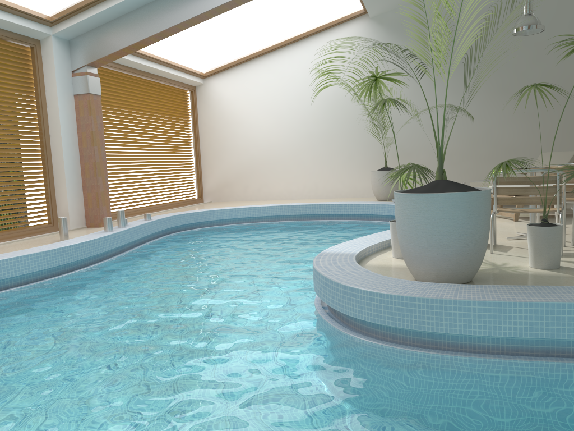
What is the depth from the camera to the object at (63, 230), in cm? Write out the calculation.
Opposite edges: (62, 216), (64, 240)
Physical size parallel to the image plane ~ 32.4 cm
Apparent size = sqrt((64 - 62)**2 + (240 - 216)**2) = 24 px
Focal length ~ 500 px
Distance from the camera = focal length * physical size / apparent size = 500 * 32.4 / 24 = 675.0 cm
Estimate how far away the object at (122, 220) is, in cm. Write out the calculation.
Opposite edges: (121, 210), (122, 227)
Physical size parallel to the image plane ~ 26.0 cm
Apparent size = sqrt((122 - 121)**2 + (227 - 210)**2) = 17 px
Distance from the camera = focal length * physical size / apparent size = 500 * 26.0 / 17 = 764.7 cm
